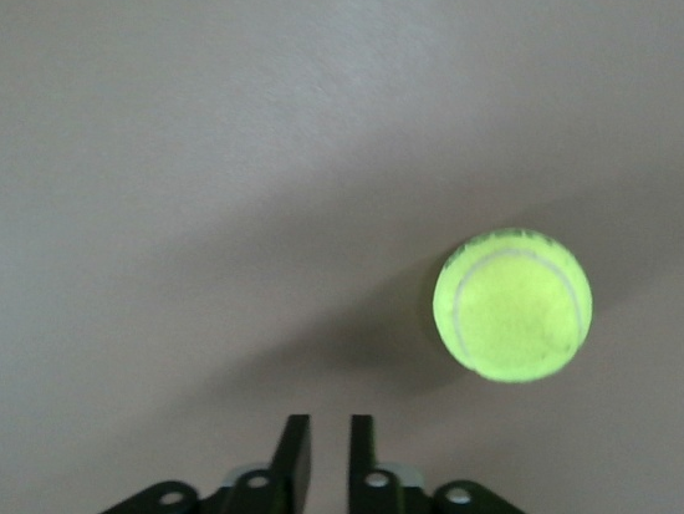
Range to the ball at [511, 306]? Measure in centimetres. Just the number. 18.0
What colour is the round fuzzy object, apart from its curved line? Bright yellow-green
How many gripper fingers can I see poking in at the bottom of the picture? There are two gripper fingers.
Depth of pixel [15, 182] from the viewer? Measure in centimetres. Just the number. 21.9
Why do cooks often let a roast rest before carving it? Resting helps the meat hold on to more of its juices when it is cut.
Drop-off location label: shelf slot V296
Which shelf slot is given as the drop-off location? Shelf slot V296
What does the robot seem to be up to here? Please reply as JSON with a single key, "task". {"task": "apparently reaching for a tennis ball to pick it up"}
